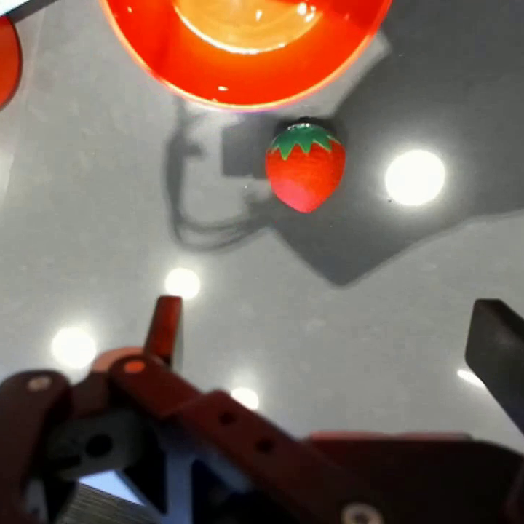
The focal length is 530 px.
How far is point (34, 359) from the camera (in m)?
0.439
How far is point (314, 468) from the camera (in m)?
0.077
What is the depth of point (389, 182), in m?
0.332
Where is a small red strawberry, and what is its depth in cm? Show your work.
Position in the image: (306, 157)
Edge pixels: (275, 194), (333, 136)
Span in the image = sqrt((333 - 275)**2 + (194 - 136)**2) = 82 px
Physical span ~ 4.6 cm
Distance from the camera = focal length * physical span / span in the image = 530 * 4.6 / 82 = 29.7 cm
